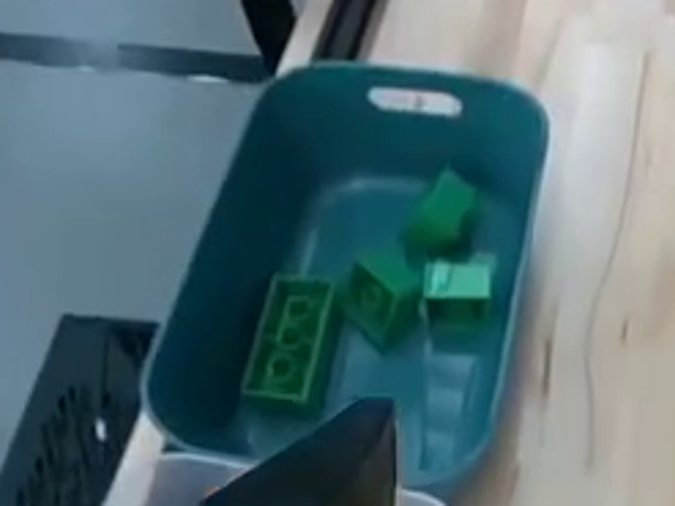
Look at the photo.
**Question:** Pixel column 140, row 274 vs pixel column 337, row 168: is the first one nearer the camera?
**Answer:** no

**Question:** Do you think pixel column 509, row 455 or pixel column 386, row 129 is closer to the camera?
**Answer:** pixel column 509, row 455

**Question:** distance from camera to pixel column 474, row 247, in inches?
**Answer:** 18 in

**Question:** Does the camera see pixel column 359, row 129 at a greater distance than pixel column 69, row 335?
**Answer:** no

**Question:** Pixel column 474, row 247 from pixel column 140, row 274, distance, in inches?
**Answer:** 47 in

